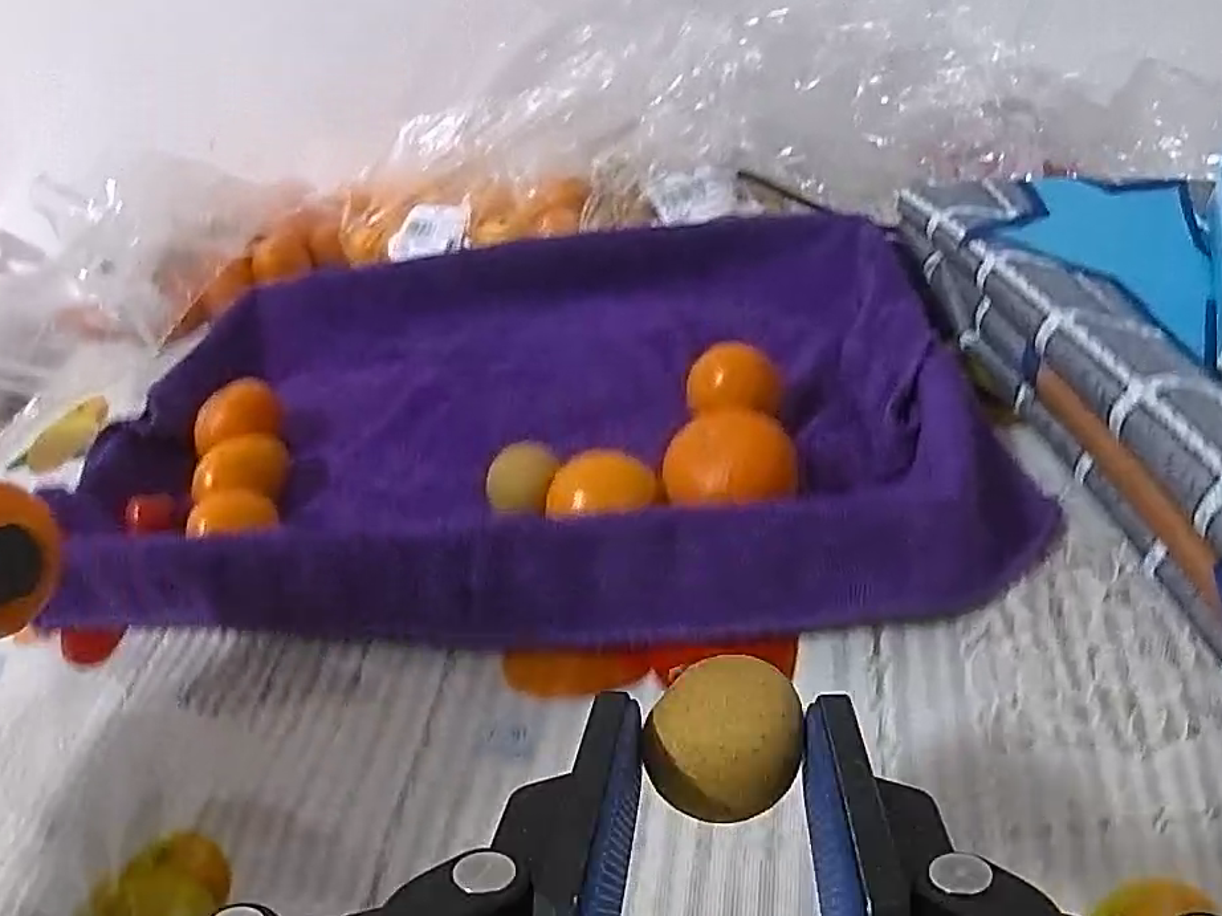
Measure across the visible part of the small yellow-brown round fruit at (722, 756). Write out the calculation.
Real span ≈ 2.5 cm
Opposite edges: (722, 655), (722, 823)
Span in the image = 823 − 655 = 168 px
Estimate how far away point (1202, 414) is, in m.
0.206
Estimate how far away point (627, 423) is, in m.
0.297
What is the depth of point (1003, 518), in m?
0.234
